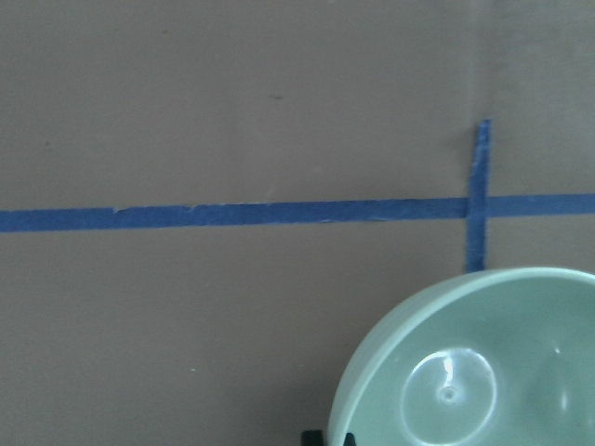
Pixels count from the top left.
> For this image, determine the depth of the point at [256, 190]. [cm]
Looks like 20.0 centimetres.
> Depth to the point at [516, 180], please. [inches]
Approximately 8.1 inches.
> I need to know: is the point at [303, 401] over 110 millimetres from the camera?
yes
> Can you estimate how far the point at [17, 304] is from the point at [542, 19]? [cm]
It's about 27.8 centimetres.
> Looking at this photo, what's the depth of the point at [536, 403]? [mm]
Roughly 188 millimetres.
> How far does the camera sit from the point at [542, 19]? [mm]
201 millimetres from the camera.
